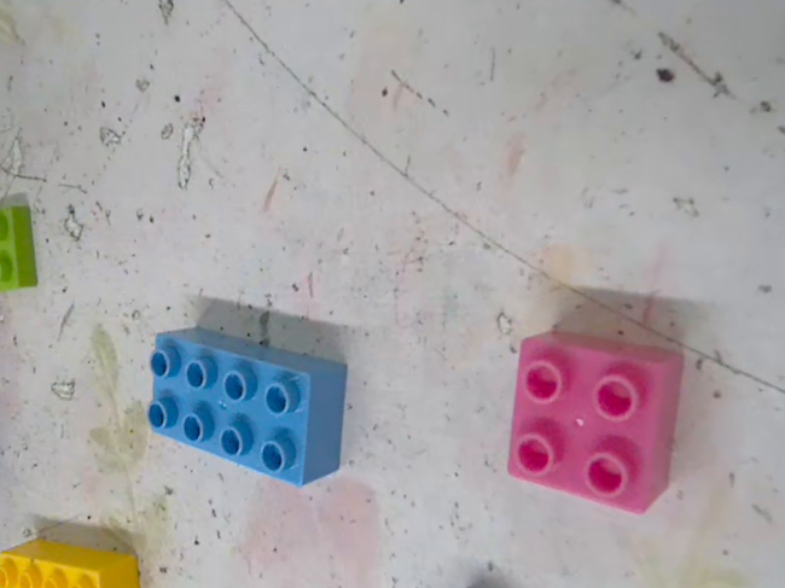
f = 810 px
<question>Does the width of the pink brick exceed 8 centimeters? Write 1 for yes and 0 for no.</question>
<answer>0</answer>
